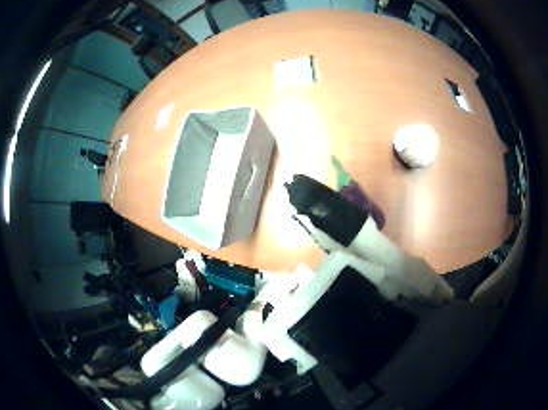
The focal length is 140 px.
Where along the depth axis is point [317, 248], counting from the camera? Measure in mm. about 388 millimetres
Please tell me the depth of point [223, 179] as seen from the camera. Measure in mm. about 470 millimetres
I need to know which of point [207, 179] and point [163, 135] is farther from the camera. point [163, 135]
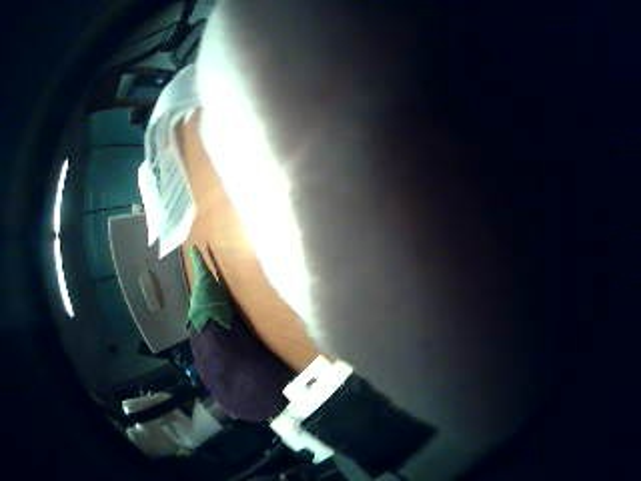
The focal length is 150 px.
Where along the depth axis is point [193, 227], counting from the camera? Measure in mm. about 190 millimetres
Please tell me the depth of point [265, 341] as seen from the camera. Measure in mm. about 142 millimetres
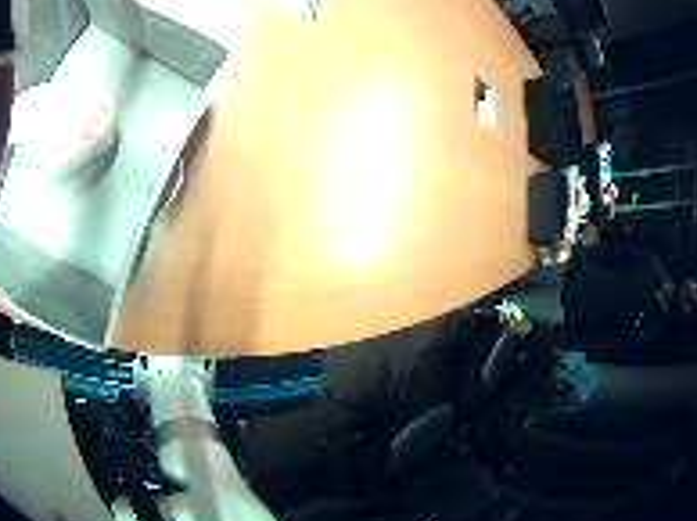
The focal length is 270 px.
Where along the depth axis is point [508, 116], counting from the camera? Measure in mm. about 915 millimetres
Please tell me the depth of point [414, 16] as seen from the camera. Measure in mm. about 506 millimetres
